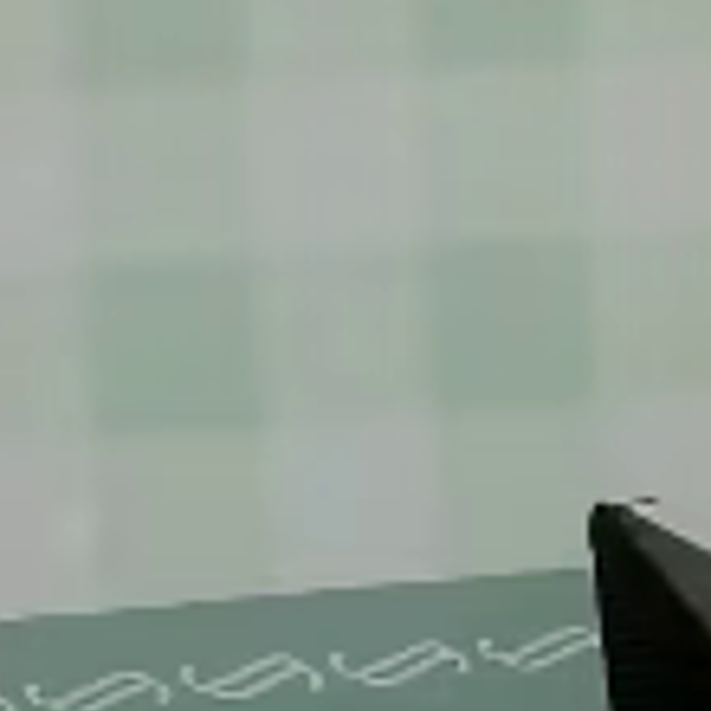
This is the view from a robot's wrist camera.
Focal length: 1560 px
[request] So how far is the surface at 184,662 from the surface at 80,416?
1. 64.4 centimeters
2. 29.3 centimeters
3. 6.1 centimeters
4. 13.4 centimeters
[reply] 3
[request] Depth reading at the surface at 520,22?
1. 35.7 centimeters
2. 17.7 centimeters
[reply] 1
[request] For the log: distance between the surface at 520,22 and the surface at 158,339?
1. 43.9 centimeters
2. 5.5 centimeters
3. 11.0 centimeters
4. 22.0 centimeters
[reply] 3
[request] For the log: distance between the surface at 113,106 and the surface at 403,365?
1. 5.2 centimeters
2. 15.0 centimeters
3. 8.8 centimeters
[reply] 3
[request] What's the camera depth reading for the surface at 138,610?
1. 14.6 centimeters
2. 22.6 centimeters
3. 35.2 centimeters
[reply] 3
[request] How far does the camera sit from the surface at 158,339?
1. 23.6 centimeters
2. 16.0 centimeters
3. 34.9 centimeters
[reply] 3
